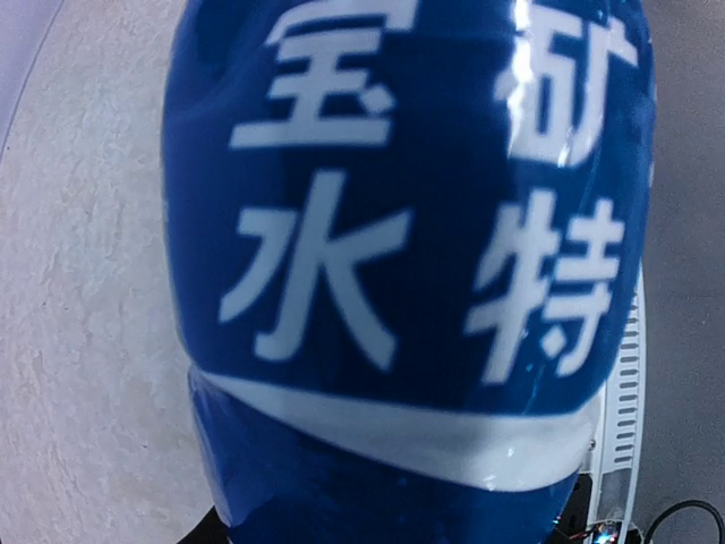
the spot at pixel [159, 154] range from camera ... 14.7 in.
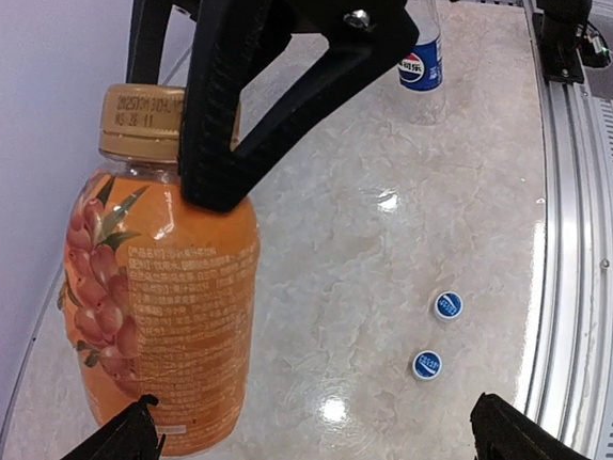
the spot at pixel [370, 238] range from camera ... 17.0 in.
